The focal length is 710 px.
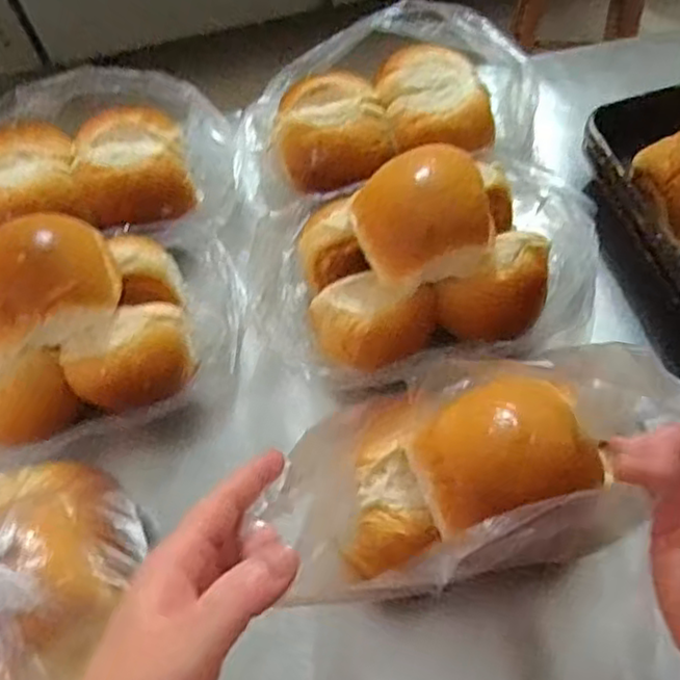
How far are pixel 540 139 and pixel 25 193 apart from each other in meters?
0.635

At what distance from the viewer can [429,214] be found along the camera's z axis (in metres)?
0.599

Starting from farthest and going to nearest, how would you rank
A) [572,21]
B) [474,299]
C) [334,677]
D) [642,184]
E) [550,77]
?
[572,21] → [550,77] → [642,184] → [474,299] → [334,677]

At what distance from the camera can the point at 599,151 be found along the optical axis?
737mm

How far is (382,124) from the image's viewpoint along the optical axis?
76.4 centimetres

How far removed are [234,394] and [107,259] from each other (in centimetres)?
19.4

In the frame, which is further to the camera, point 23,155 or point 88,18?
point 88,18

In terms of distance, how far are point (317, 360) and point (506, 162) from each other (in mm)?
278

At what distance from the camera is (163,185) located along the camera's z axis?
758 mm

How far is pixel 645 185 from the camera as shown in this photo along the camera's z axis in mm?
721

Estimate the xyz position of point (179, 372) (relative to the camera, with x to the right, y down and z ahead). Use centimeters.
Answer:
(-15.5, 3.2, 68.7)

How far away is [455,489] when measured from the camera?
1.618 ft

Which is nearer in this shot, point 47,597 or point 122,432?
point 47,597

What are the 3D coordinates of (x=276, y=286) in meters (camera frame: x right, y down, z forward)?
(-0.064, -0.054, 0.714)

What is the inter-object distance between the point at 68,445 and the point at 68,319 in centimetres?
13.7

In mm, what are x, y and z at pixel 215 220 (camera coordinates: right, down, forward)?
(-139, -133, 797)

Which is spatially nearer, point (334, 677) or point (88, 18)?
point (334, 677)

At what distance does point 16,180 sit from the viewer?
2.418ft

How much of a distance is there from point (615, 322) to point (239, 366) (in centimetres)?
39.3

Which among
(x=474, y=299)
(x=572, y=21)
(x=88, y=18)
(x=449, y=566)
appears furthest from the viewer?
(x=572, y=21)

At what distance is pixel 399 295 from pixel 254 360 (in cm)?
19.5

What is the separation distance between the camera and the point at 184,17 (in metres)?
1.852

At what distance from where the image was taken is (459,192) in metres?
0.605
